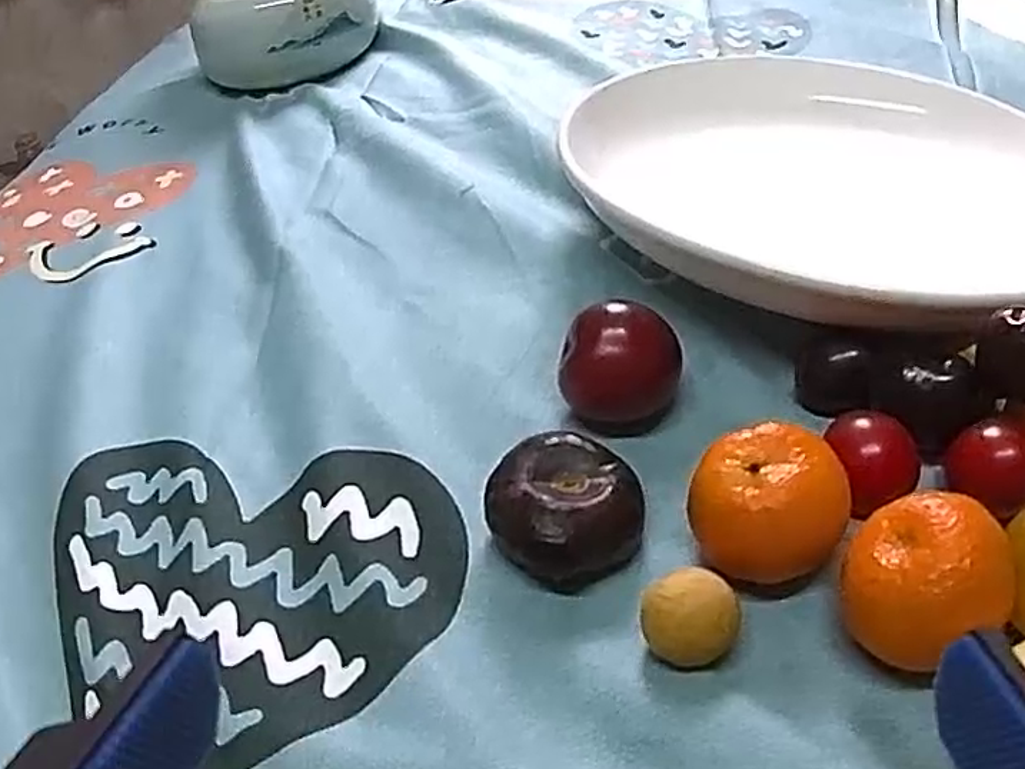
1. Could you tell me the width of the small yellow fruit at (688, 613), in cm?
2.5 cm.
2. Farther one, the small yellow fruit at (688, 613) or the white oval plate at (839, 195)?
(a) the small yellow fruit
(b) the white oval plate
b
